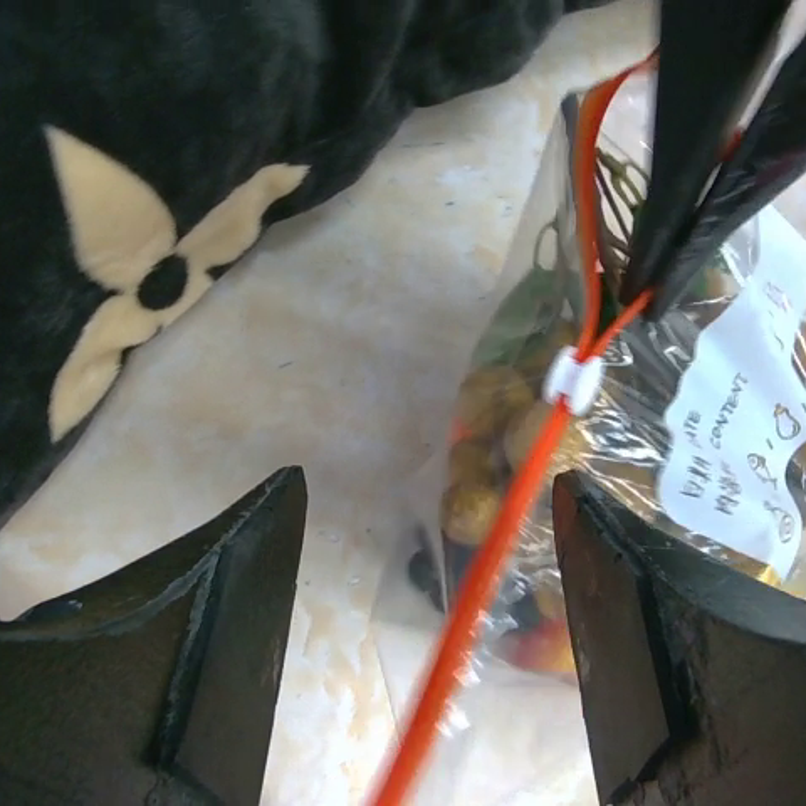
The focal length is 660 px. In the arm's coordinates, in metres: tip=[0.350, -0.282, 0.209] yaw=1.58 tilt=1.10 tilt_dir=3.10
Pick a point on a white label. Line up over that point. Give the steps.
White label: pixel (741, 415)
Spot straight below the gripper: (397, 524)
Offset right in the picture ≈ 0.093 m
Offset up in the picture ≈ 0.024 m
Picture right, in the arm's axes = (cos(yaw), sin(yaw)) = (cos(1.58), sin(1.58)) = (-0.009, 1.000)
Picture up, in the arm's axes = (-sin(yaw), cos(yaw)) = (-1.000, -0.009)
Move = offset right × picture right + offset up × picture up = 0.093 × (-0.009, 1.000) + 0.024 × (-1.000, -0.009) = (-0.025, 0.093) m
Target = tip + move = (0.350, -0.282) + (-0.025, 0.093) = (0.325, -0.189) m
Length of the move = √((-0.025)² + 0.093²) = 0.096 m
Lined up before the move (within 0.02 m)? 0.096 ≥ 0.02, so no
